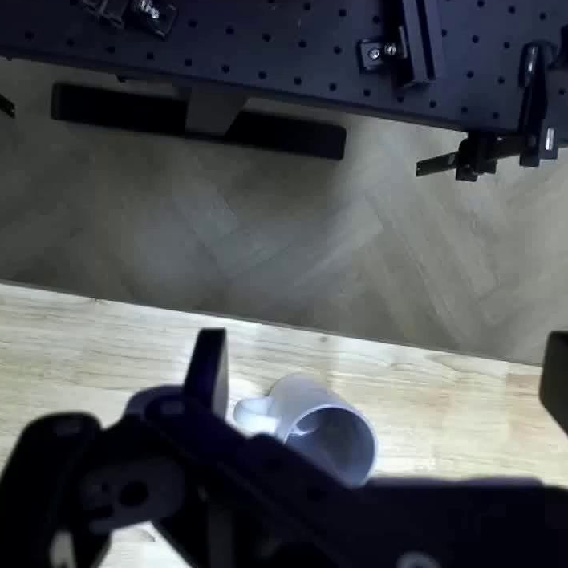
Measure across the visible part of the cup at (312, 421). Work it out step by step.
True size ≈ 12.1 cm
Edges: (261, 396), (376, 453)
Size in pixels = √((376 - 261)² + (453 - 396)²) = 128 px
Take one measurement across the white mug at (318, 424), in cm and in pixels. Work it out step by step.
True size ≈ 12.1 cm
Edges: (262, 396), (377, 453)
Size in pixels = √((377 - 262)² + (453 - 396)²) = 128 px
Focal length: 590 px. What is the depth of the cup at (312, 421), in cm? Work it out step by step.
Depth = focal length × true size / size in pixels = 590 × 12.1 / 128 = 55.8 cm
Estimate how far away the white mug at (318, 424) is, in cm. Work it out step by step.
Depth = focal length × true size / size in pixels = 590 × 12.1 / 128 = 55.8 cm
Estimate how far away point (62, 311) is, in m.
0.563
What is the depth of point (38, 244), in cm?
120.2
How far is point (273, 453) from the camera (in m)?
0.094
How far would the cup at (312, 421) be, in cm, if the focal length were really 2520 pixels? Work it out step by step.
Depth = focal length × true size / size in pixels = 2520 × 12.1 / 128 = 238.2 cm
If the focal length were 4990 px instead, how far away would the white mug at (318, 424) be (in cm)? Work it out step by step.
Depth = focal length × true size / size in pixels = 4990 × 12.1 / 128 = 471.7 cm
